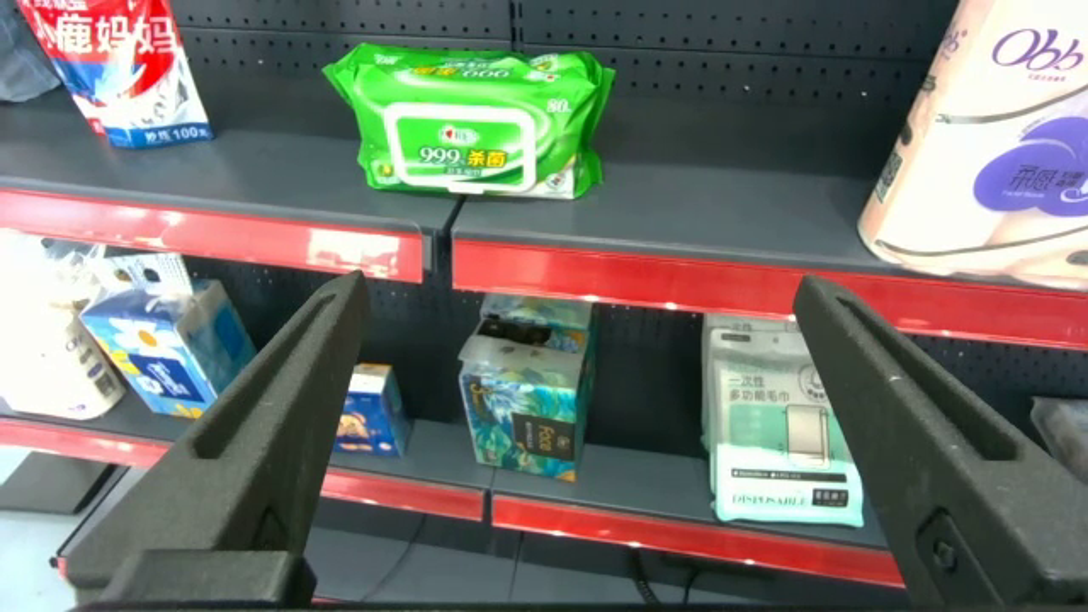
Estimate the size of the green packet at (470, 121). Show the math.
Real size ≈ 18.3 cm
Opposite edges: (357, 117), (595, 126)
Size in pixels = √((595 - 357)² + (126 - 117)²) = 238 px
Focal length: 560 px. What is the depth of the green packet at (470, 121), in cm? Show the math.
Depth = focal length · real size / size in pixels = 560 · 18.3 / 238 = 43.1 cm
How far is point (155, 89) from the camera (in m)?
0.509
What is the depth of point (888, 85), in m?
0.570
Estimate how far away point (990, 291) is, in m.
0.393
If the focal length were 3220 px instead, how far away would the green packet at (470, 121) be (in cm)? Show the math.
Depth = focal length · real size / size in pixels = 3220 · 18.3 / 238 = 247.6 cm
